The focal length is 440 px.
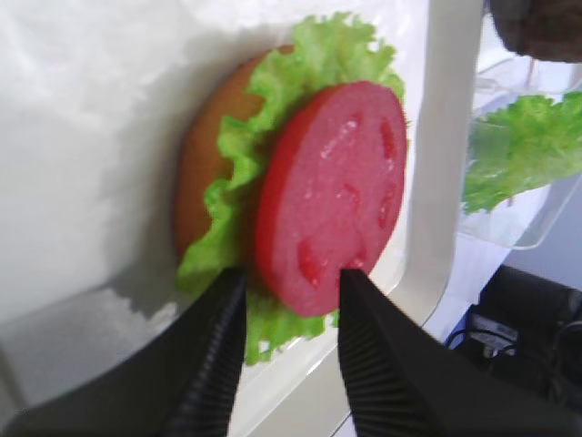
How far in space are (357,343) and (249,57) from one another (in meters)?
0.088

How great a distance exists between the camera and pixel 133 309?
12.8 centimetres

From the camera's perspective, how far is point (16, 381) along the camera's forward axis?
0.357ft

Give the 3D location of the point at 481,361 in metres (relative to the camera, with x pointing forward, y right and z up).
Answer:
(0.564, 0.237, -0.206)

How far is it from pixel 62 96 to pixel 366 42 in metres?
0.089

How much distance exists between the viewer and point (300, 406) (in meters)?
0.212

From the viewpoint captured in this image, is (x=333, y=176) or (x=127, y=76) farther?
(x=333, y=176)

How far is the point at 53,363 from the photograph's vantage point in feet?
0.376

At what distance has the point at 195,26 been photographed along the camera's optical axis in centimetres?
11.9

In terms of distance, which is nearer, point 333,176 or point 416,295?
point 333,176

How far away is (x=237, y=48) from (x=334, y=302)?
89 mm

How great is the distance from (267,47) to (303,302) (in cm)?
8.0

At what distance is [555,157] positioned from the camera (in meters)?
0.292

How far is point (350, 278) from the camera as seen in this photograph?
0.109m

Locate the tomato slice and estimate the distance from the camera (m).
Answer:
[332,196], 0.137 m

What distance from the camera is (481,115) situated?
298 mm

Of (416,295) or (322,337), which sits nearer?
(322,337)

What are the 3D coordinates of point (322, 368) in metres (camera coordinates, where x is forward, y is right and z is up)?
(0.225, 0.015, -0.086)
